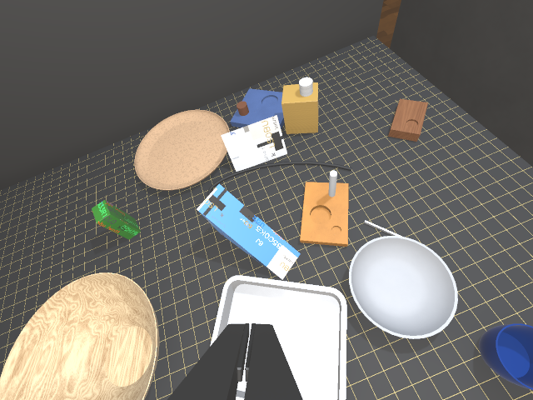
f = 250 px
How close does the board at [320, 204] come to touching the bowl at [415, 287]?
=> 2.5cm
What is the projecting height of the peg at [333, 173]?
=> 5.9cm
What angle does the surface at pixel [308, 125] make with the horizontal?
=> 90 degrees
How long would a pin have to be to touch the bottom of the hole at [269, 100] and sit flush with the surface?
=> 0.4cm
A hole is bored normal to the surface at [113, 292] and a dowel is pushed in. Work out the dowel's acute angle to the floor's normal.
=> 56 degrees
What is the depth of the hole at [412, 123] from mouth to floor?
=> 0.3cm
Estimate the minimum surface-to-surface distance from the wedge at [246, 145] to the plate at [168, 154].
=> 0.7cm
